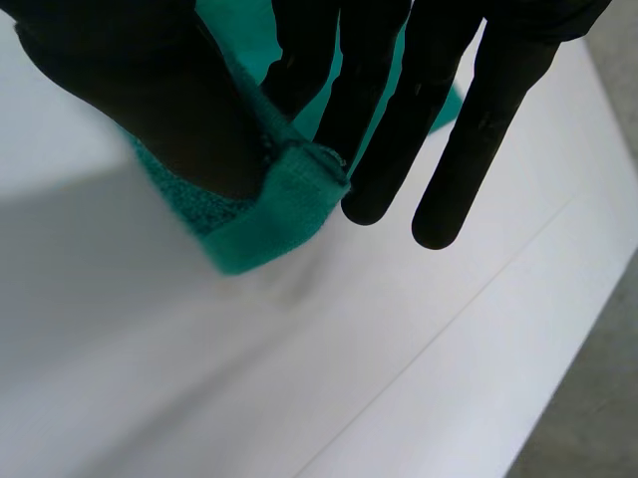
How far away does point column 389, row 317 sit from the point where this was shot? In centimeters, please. approx. 26.3 cm
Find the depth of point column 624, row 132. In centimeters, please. approx. 58.9 cm
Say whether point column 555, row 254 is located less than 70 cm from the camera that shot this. yes
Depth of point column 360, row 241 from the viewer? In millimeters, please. approx. 259 mm
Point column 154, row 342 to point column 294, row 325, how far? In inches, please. approx. 3.0 in
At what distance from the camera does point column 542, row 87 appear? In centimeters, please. approx. 48.0 cm
